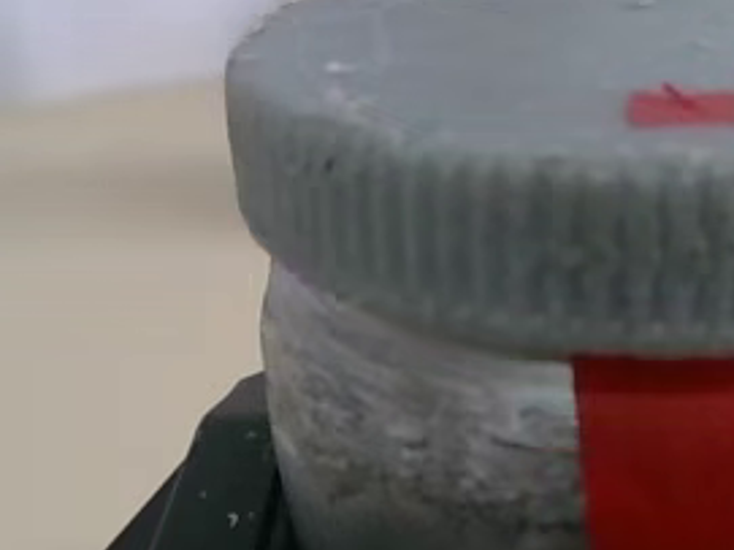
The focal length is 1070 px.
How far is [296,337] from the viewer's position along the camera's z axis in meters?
0.063

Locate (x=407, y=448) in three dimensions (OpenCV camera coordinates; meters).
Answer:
(0.002, 0.009, 0.058)

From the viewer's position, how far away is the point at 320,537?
0.066 metres

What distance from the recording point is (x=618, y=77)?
0.060 m

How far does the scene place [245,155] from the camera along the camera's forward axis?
61 mm

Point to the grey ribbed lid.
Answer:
(654,142)

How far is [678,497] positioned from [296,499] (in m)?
0.025

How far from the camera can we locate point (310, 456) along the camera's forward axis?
0.064m

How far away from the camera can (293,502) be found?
6.9 centimetres

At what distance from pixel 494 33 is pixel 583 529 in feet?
0.102

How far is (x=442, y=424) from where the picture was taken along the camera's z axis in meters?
0.057

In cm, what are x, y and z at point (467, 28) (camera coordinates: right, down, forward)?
(0.6, -1.6, 6.8)

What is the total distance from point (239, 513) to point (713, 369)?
3.2 cm

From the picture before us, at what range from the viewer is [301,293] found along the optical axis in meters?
0.062

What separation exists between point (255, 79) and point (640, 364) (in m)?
0.027
